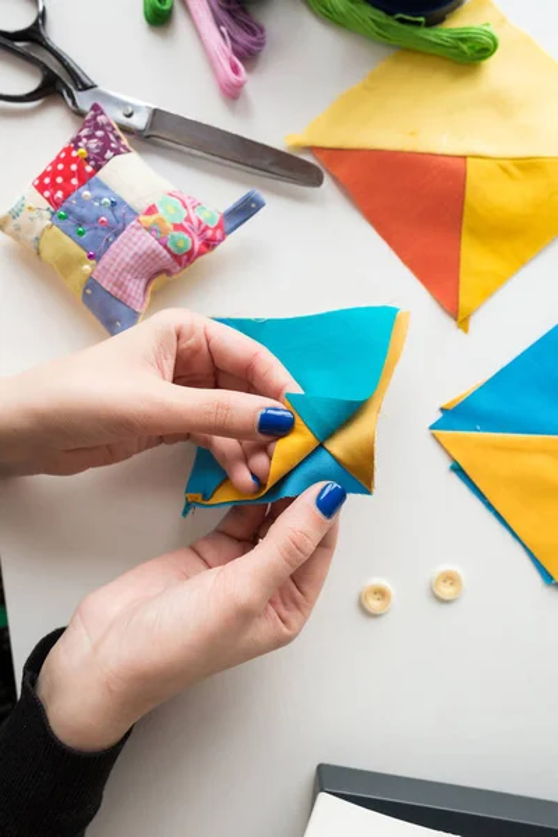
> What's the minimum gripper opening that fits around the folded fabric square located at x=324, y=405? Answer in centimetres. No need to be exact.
My estimate is 7 cm.
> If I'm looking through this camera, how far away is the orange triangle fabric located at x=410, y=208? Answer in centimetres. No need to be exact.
It's 47 cm away.
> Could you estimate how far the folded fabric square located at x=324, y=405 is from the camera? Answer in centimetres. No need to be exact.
The camera is 41 cm from the folded fabric square located at x=324, y=405.
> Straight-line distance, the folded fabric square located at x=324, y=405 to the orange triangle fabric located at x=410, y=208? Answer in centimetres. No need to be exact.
Somewhere around 11 cm.
